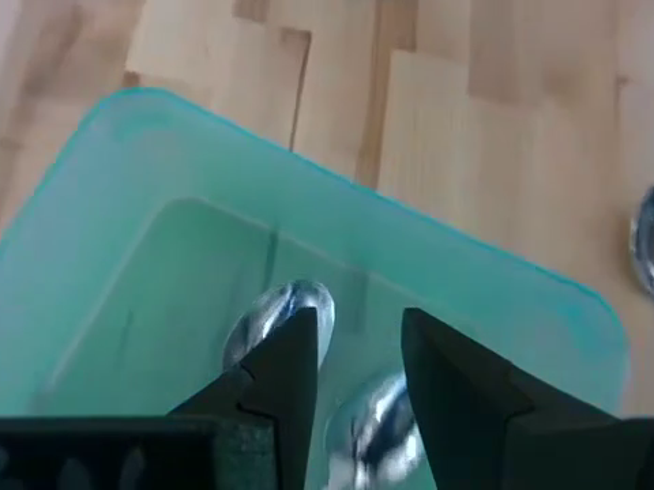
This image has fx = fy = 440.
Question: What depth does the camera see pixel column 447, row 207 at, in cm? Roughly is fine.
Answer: 22 centimetres

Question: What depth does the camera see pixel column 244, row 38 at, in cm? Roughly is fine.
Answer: 23 centimetres

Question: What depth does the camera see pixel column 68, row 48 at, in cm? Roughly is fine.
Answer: 21 centimetres

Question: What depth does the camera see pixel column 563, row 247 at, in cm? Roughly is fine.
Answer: 22 centimetres

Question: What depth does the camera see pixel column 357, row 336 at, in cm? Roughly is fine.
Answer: 19 centimetres

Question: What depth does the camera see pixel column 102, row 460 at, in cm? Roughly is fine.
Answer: 4 centimetres

